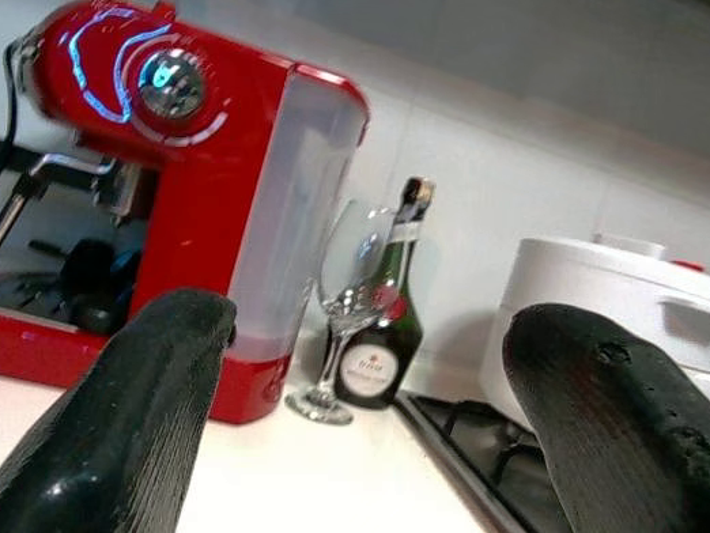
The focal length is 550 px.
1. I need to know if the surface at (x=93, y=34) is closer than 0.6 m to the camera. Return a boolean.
true
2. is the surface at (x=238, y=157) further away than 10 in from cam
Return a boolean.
true
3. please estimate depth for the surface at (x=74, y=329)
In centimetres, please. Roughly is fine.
40 cm
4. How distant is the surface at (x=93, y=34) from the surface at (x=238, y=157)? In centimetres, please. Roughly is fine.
13 cm
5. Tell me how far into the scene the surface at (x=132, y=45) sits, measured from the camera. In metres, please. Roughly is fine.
0.37 m
